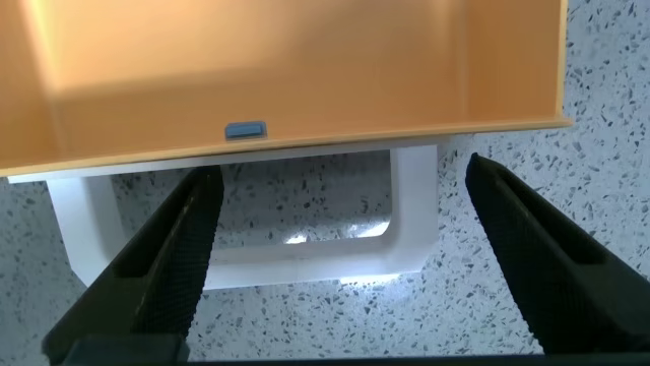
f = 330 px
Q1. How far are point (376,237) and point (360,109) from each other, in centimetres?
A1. 5.7

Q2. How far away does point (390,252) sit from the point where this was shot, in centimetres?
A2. 13.0

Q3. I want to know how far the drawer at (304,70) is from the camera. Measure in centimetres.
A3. 14.6

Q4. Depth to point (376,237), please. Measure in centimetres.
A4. 13.5

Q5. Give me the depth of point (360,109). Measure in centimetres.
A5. 14.8

